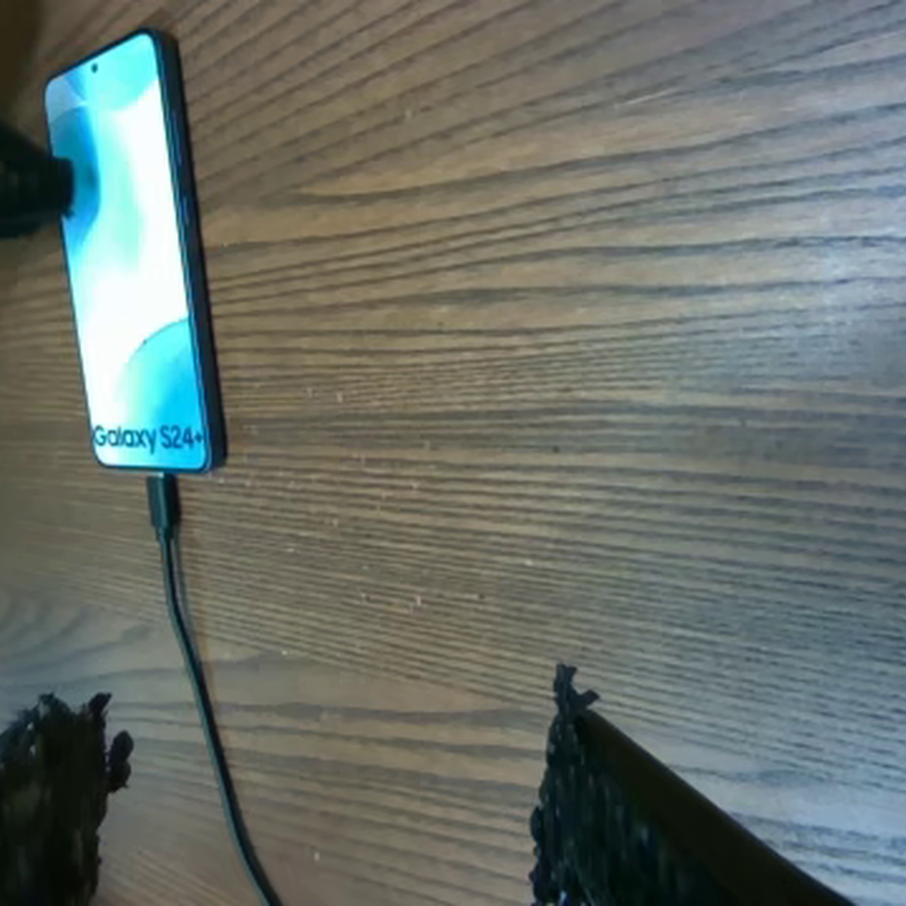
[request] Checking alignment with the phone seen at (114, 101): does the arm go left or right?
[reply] left
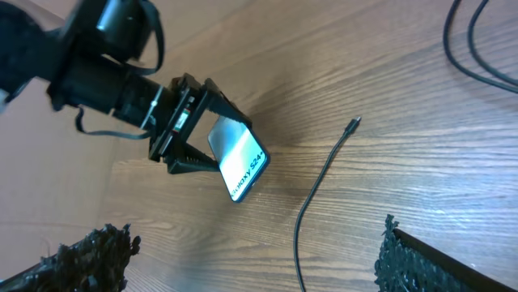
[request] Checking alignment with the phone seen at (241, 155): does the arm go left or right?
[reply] left
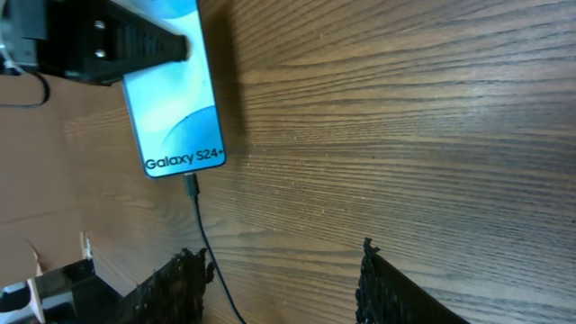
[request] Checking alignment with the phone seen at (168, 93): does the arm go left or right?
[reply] left
